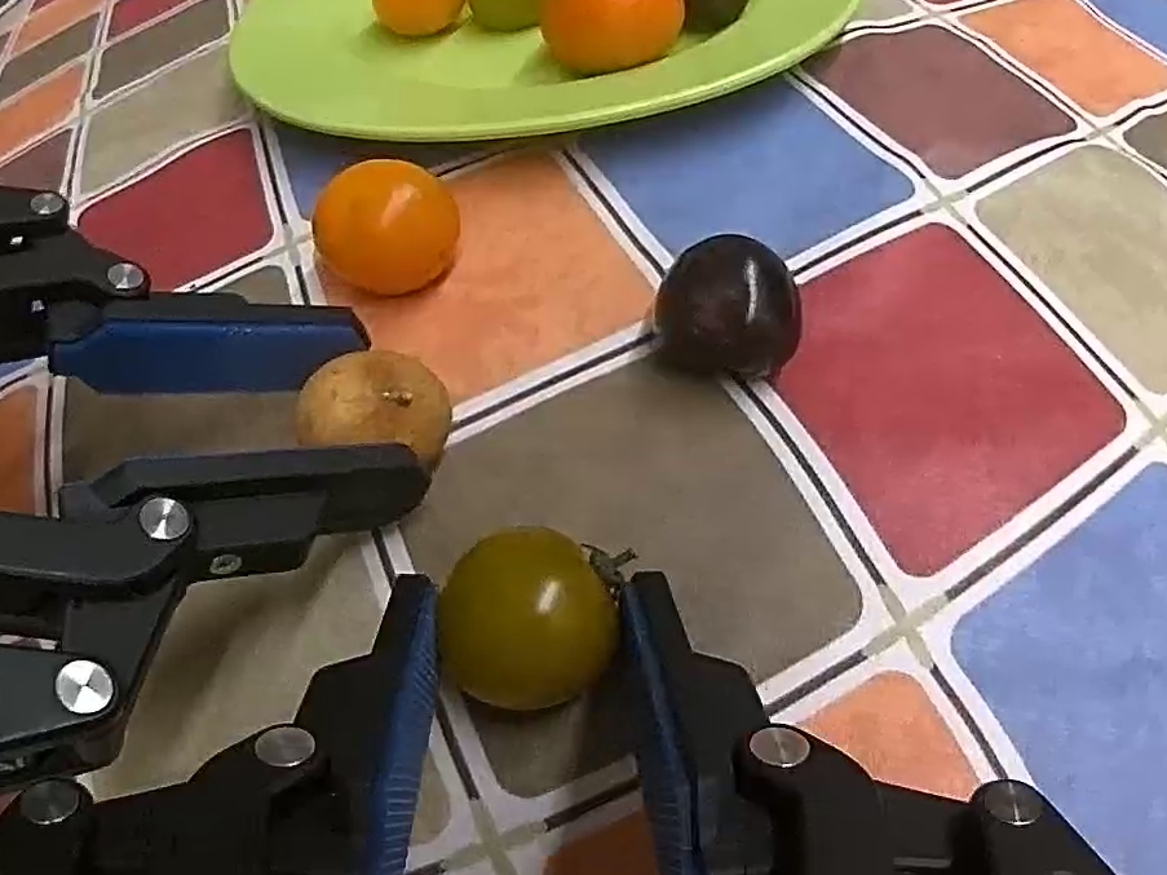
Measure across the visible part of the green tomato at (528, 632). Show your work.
Physical size ≈ 2.9 cm
Opposite edges: (518, 714), (542, 526)
Apparent size = √((542 − 518)² + (714 − 526)²) = 190 px
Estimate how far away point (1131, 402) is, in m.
0.134
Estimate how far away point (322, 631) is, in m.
0.136
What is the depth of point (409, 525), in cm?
14.6
